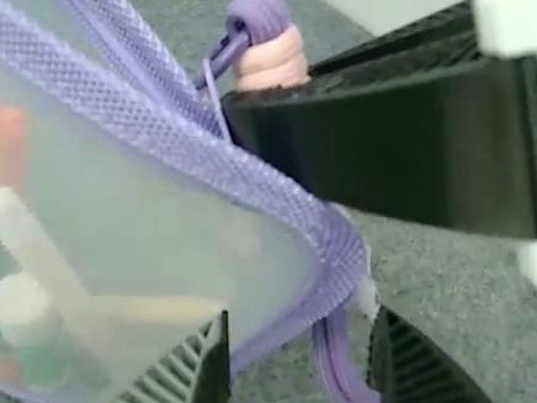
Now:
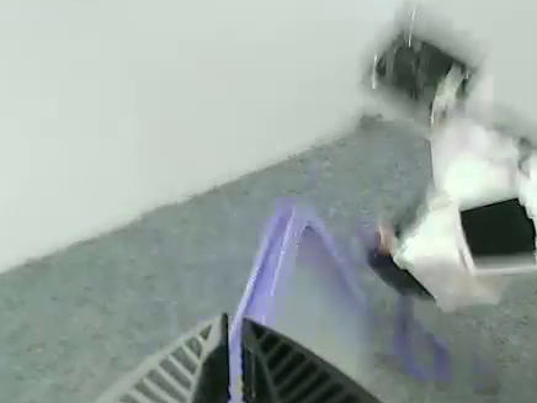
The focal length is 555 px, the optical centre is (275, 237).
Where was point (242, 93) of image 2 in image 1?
out of view
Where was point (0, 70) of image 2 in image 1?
out of view
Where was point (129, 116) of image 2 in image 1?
out of view
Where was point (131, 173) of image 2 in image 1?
out of view
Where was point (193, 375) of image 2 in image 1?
on the gripper
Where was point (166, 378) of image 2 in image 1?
on the gripper
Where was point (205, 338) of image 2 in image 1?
on the gripper
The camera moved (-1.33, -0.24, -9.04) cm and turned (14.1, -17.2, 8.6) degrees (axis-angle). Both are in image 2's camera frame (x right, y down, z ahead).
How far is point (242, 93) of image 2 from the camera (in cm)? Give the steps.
Same point in image 1: out of view, so can't triangulate
Estimated depth ≈ 66.4 cm
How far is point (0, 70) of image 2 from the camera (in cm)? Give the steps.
Same point in image 1: out of view, so can't triangulate
Estimated depth ≈ 47.2 cm
